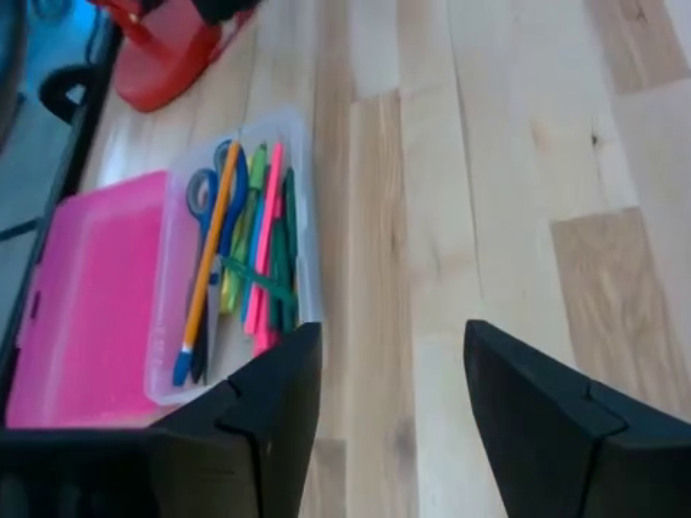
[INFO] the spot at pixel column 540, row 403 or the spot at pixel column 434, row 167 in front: spot at pixel column 540, row 403
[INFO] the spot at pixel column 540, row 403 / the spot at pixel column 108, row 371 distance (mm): 399
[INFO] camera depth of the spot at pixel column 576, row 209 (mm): 265
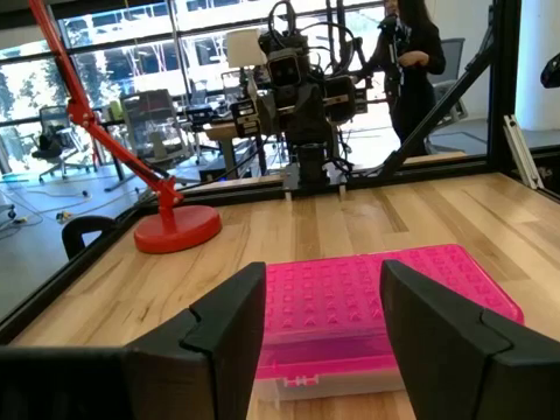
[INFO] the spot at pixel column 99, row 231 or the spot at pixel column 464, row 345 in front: spot at pixel column 464, row 345
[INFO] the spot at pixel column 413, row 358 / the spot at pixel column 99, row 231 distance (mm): 713
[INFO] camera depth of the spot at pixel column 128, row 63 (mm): 4301
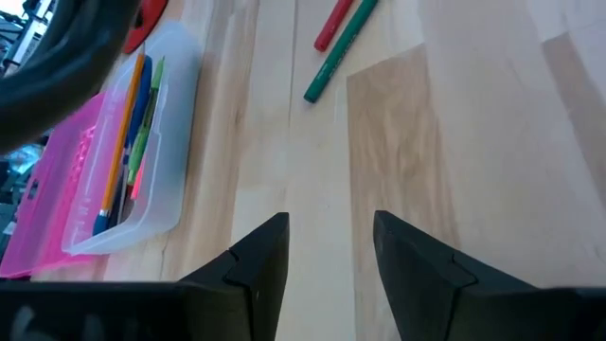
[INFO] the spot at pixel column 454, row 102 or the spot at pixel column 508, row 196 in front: spot at pixel column 508, row 196
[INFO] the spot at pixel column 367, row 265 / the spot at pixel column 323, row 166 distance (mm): 60
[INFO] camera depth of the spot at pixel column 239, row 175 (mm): 215
